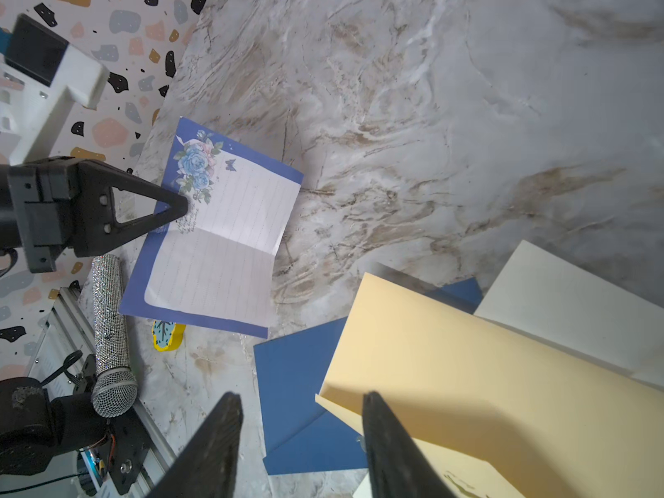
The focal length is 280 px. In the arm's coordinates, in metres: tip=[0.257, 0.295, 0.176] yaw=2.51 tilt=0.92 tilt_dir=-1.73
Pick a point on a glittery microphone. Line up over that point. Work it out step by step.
Glittery microphone: pixel (113, 398)
Where the gripper would land: (401, 376)
Error right in the picture ~ -0.348 m
Error up in the picture ~ -0.039 m
Picture right, in the arm's axes = (cos(yaw), sin(yaw)) = (cos(2.51), sin(2.51)) = (-0.807, 0.590)
Picture up, in the arm's axes = (-sin(yaw), cos(yaw)) = (-0.590, -0.807)
Move = error right * picture right + error up * picture up = -0.348 * (-0.807, 0.590) + (-0.039) * (-0.590, -0.807) = (0.304, -0.174) m
Target = tip + move = (0.257, 0.295) + (0.304, -0.174) = (0.561, 0.121) m
Distance to move = sqrt(0.304**2 + (-0.174)**2) = 0.350 m
Lined up before moving (within 0.02 m)? 0.350 >= 0.02, so no
